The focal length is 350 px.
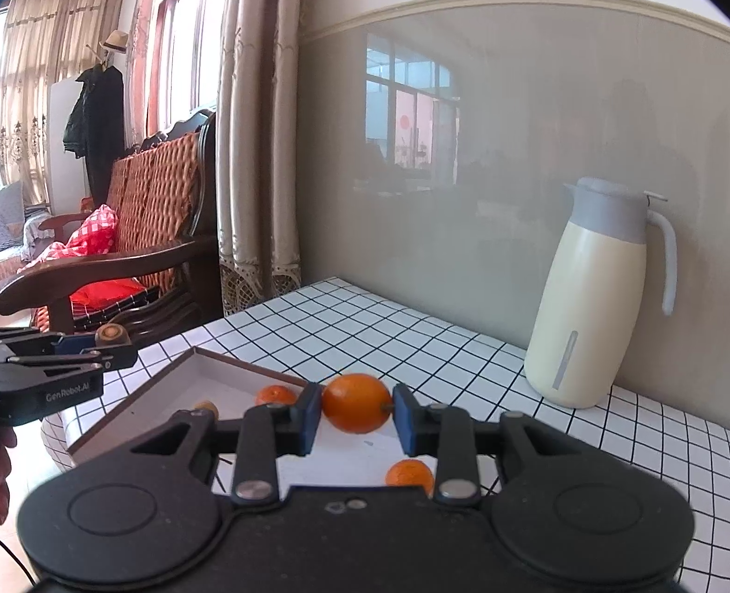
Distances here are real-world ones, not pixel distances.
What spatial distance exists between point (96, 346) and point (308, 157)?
62.7 cm

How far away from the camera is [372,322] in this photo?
57.0 centimetres

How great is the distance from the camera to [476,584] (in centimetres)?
3.4

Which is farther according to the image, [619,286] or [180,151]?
[180,151]

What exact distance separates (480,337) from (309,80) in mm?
638

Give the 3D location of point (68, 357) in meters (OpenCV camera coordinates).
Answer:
(-0.183, 0.035, 0.152)

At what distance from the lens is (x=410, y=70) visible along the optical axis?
505 millimetres

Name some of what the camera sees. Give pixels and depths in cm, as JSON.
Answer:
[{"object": "orange", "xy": [357, 403], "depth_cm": 13.0}]

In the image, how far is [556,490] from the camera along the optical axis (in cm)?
5.1

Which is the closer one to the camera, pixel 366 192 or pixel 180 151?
pixel 366 192

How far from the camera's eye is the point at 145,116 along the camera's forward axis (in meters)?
1.47

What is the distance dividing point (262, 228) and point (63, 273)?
18.25 inches

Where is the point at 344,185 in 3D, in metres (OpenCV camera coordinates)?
(-0.041, -0.224, 0.674)

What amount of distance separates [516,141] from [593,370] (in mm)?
331

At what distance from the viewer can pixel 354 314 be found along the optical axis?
59.1 centimetres

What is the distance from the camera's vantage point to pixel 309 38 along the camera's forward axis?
61.9 cm

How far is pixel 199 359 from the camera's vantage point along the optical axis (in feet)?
1.28

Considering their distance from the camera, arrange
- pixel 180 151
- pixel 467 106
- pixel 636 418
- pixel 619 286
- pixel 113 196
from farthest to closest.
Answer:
pixel 113 196, pixel 180 151, pixel 467 106, pixel 636 418, pixel 619 286
